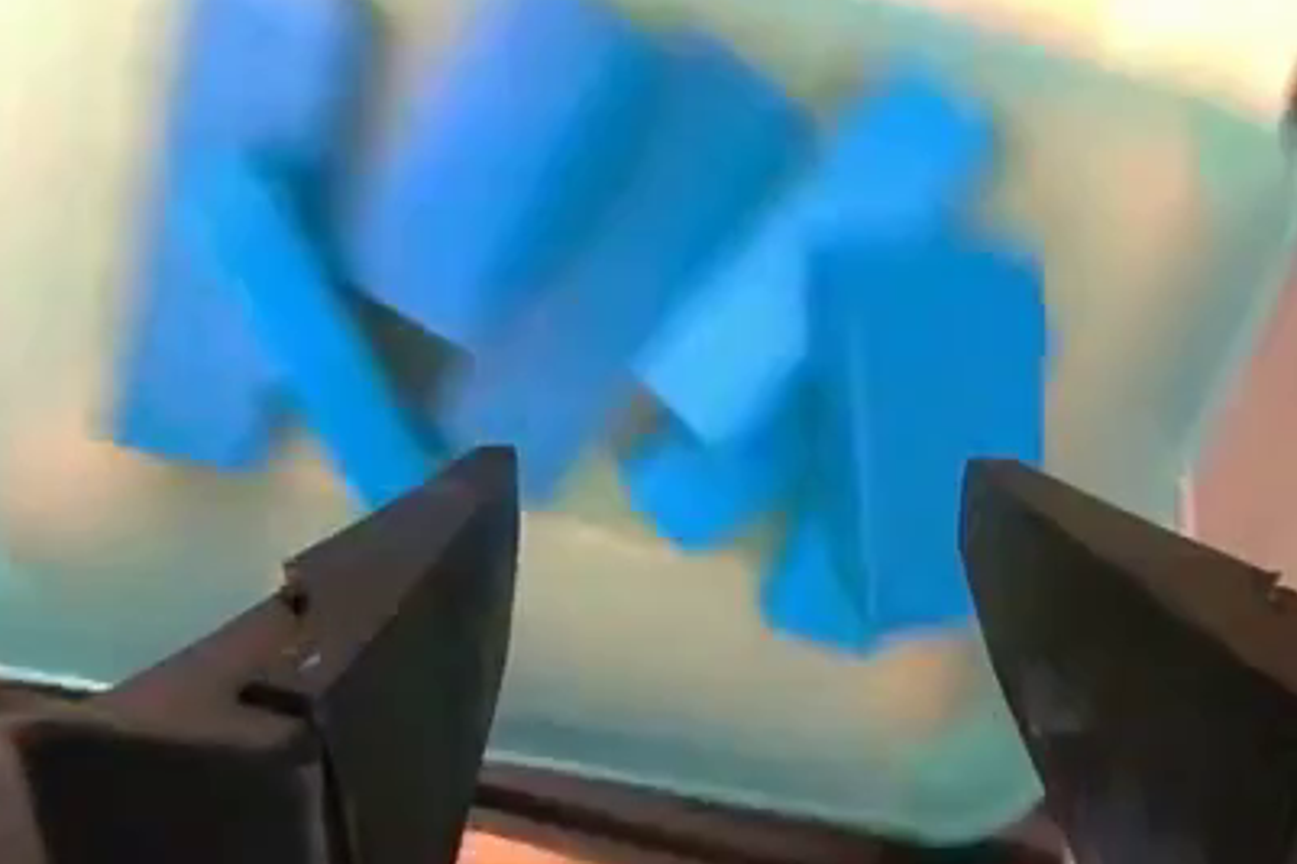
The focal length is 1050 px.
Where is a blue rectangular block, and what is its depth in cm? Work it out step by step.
Location: (237, 218)
Endpoints: (266, 348), (341, 298)
Apparent size = √((341 - 266)² + (348 - 298)²) = 90 px
Actual size ≈ 1.5 cm
Distance = focal length · actual size / apparent size = 1050 · 1.5 / 90 = 17.5 cm
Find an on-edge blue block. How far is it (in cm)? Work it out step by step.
Location: (907, 153)
Endpoints: (673, 412), (957, 97)
Apparent size = √((957 - 673)² + (412 - 97)²) = 424 px
Actual size ≈ 7.9 cm
Distance = focal length · actual size / apparent size = 1050 · 7.9 / 424 = 19.6 cm
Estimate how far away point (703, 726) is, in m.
0.217
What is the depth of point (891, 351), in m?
0.176
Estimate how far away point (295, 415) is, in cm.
21.1
